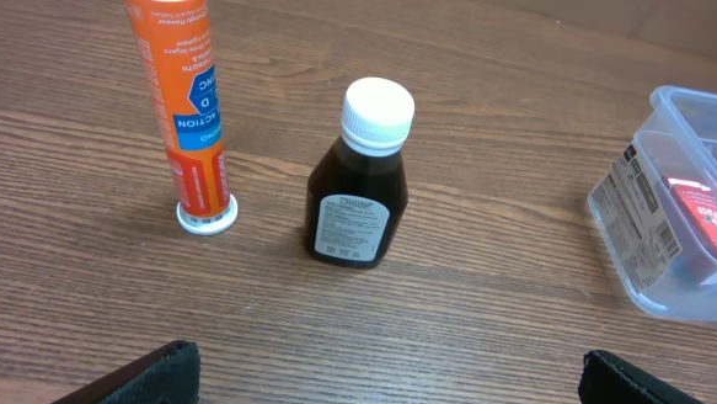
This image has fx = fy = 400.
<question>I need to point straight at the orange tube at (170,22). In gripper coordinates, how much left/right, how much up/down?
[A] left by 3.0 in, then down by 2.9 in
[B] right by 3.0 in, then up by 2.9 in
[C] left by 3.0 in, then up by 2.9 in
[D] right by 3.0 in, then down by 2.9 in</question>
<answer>C</answer>
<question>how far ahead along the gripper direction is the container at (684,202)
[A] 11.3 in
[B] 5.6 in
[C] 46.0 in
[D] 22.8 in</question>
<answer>B</answer>
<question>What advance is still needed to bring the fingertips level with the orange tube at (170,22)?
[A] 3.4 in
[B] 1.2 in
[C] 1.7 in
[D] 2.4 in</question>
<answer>A</answer>
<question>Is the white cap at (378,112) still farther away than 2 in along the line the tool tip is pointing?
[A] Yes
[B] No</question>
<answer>A</answer>
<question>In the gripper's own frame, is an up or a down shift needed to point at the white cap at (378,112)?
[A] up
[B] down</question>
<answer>A</answer>
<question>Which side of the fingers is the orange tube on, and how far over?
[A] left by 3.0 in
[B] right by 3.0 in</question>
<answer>A</answer>
